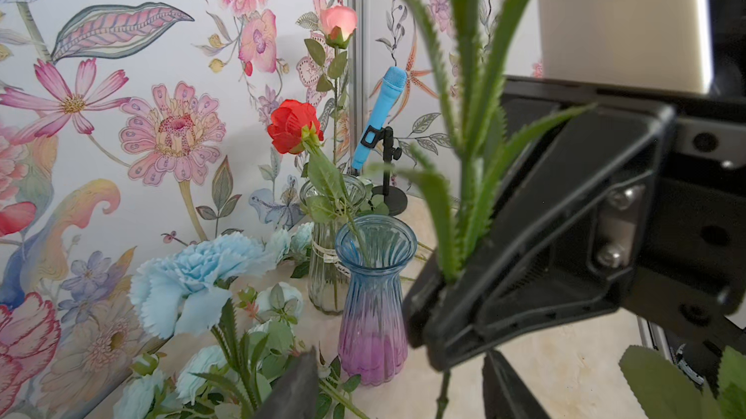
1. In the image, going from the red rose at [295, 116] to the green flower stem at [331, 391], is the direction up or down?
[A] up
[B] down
B
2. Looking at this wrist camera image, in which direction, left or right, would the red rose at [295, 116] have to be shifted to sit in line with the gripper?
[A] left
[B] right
B
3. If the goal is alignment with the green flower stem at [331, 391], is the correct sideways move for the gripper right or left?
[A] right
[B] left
B
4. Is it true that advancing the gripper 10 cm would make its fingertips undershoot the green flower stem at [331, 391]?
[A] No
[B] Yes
B
